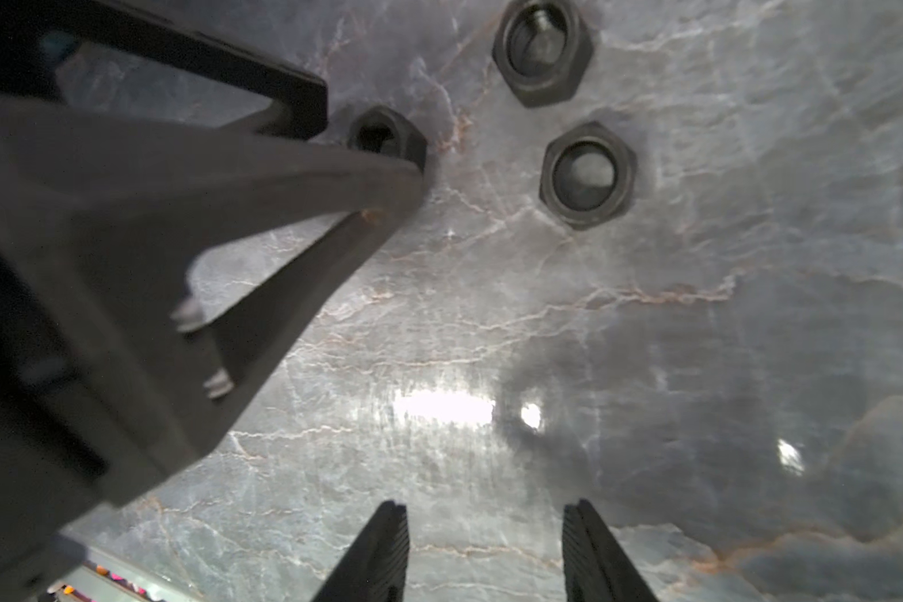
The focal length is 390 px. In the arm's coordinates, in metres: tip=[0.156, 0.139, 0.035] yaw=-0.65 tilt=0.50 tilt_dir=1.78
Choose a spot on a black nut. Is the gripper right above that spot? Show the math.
Black nut: at (541, 45)
Where the gripper would land: (512, 475)
Error right in the picture ≈ 0.006 m
Error up in the picture ≈ 0.110 m
Picture right, in the arm's axes = (cos(yaw), sin(yaw)) = (cos(-0.65), sin(-0.65)) = (0.796, -0.605)
Picture up, in the arm's axes = (-sin(yaw), cos(yaw)) = (0.605, 0.796)
Move = error right × picture right + error up × picture up = 0.006 × (0.796, -0.605) + 0.110 × (0.605, 0.796) = (0.071, 0.084) m
Target = tip + move = (0.156, 0.139) + (0.071, 0.084) = (0.227, 0.223) m
Distance to move = √(0.071² + 0.084²) = 0.110 m
Lined up (within 0.02 m)? 0.110 ≥ 0.02, so no
